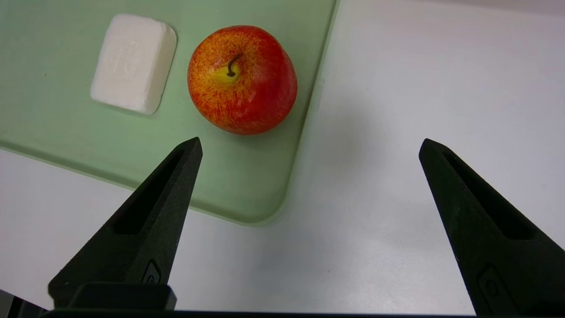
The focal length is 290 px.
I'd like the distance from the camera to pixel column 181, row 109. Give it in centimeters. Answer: 27.5
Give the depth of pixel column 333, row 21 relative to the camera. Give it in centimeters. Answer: 25.5
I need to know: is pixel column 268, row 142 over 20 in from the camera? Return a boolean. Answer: false
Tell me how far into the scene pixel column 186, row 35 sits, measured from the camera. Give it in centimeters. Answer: 28.0
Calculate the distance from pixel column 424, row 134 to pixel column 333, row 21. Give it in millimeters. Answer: 127
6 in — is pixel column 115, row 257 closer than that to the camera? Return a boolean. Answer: true
